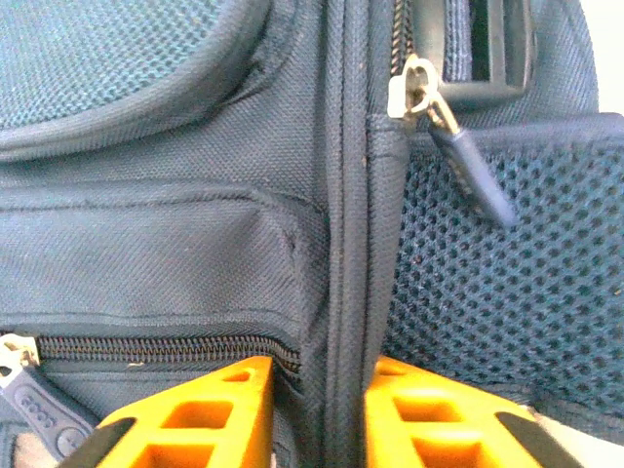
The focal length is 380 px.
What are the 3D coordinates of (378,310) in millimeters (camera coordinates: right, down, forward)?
(14, 15, 76)

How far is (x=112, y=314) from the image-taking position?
110 millimetres

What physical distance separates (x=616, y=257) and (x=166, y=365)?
0.385 ft

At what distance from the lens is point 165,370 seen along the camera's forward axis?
0.361ft

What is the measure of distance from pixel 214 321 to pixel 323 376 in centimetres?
3.9

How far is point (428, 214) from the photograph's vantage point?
97 millimetres

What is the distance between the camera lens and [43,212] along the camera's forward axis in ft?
0.35

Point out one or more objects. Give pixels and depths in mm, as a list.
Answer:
- backpack [175, 253]: 101 mm

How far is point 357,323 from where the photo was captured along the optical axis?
7.4 cm

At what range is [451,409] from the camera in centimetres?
7.0

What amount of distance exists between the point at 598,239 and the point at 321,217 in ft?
0.21

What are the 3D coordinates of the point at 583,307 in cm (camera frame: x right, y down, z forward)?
(6.4, 1.7, 8.8)

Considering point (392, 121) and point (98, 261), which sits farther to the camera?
point (98, 261)

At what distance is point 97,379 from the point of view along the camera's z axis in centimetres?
11.5

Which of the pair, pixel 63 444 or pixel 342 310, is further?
pixel 63 444

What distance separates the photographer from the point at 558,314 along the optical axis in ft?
0.29

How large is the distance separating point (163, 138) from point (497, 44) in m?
0.08
